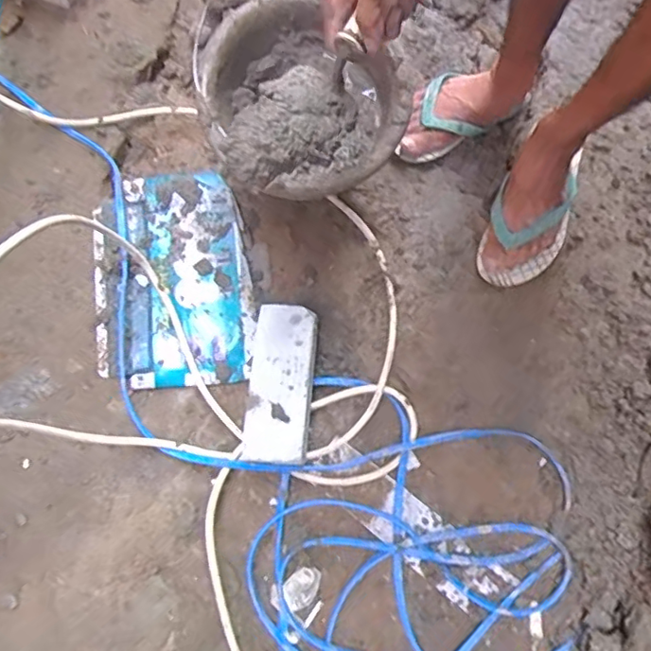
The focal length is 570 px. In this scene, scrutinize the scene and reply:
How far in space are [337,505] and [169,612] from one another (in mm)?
247

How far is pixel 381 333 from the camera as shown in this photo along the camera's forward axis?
0.808 m

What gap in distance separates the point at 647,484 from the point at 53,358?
788 mm

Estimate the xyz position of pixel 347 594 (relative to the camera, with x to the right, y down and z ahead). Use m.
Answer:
(0.028, 0.334, 0.710)

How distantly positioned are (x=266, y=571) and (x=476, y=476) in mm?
301

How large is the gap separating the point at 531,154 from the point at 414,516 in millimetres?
495

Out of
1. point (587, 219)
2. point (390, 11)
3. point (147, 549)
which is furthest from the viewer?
point (587, 219)

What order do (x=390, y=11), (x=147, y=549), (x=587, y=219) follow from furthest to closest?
1. (x=587, y=219)
2. (x=147, y=549)
3. (x=390, y=11)

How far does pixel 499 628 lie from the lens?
709 millimetres

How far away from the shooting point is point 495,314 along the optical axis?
2.629 ft

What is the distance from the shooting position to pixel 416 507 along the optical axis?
2.456 feet

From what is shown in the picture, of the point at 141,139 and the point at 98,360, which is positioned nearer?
the point at 98,360

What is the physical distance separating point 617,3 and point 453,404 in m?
0.673

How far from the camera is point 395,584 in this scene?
716 mm

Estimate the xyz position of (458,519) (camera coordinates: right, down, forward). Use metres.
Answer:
(0.172, 0.250, 0.739)

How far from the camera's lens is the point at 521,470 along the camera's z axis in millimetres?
747

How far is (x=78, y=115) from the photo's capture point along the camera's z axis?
2.710 ft

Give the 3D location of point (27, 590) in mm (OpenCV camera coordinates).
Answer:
(-372, 332, 716)

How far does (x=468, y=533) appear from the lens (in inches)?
28.50

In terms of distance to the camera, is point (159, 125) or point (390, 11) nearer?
point (390, 11)

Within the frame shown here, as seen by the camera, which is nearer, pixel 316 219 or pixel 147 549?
pixel 147 549

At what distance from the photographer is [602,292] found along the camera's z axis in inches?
31.14

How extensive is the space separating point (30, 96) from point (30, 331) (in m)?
0.338
